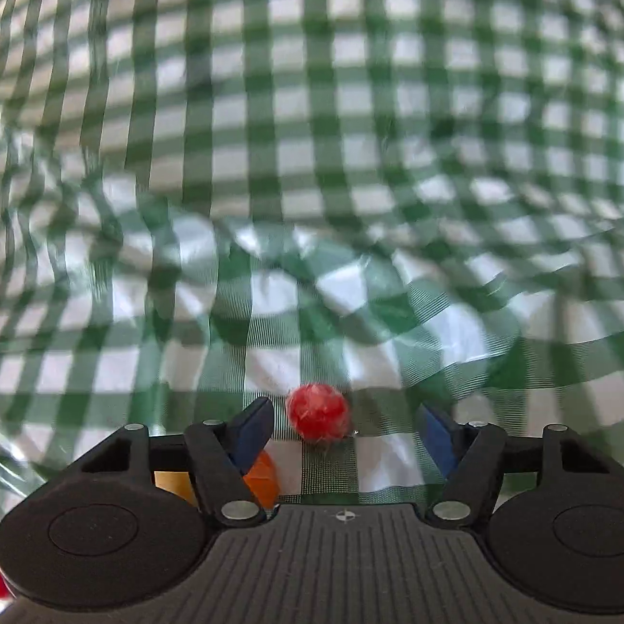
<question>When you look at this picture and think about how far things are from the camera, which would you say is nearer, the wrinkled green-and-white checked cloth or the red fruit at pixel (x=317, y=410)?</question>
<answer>The red fruit.</answer>
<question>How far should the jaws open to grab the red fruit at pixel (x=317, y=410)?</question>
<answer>2.9 cm.</answer>
